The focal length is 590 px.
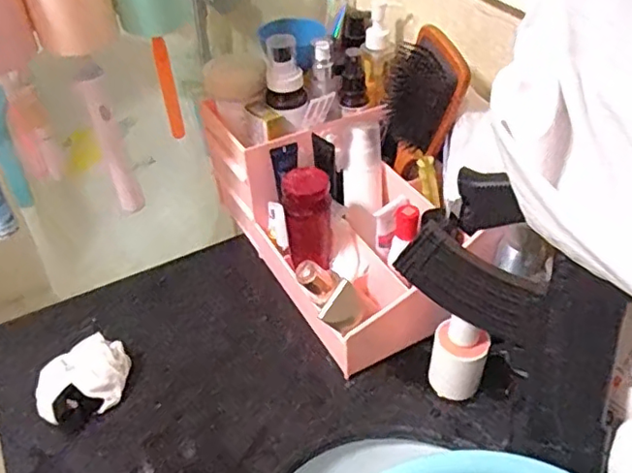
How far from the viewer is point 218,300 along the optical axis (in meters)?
0.701

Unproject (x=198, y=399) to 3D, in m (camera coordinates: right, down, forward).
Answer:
(-0.120, 0.166, 0.599)

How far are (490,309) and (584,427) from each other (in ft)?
0.403

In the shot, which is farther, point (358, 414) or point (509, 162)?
point (358, 414)

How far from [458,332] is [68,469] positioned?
0.386m

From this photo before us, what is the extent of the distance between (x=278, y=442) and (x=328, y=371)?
0.088 metres

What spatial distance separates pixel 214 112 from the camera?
0.719 meters

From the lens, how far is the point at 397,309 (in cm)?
57.8

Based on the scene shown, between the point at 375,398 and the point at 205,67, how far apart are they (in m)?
0.862

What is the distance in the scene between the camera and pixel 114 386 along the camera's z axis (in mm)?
592

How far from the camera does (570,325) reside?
457mm

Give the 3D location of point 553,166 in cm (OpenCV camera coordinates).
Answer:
(16.5, -4.9, 40.9)

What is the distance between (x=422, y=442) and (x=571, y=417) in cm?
14.2

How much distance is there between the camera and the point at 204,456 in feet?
1.813

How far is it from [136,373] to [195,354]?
64mm

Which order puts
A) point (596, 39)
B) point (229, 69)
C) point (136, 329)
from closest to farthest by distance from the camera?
point (596, 39) < point (136, 329) < point (229, 69)

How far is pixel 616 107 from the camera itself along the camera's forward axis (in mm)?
391

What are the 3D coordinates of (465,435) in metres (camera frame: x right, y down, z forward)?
(0.144, 0.191, 0.567)

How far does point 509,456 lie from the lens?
0.527 m

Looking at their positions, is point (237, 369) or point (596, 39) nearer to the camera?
point (596, 39)

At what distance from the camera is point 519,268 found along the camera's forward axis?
1.891ft

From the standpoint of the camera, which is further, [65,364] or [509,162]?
[65,364]

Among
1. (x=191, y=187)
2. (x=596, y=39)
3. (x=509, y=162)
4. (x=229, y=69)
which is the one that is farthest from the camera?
(x=191, y=187)
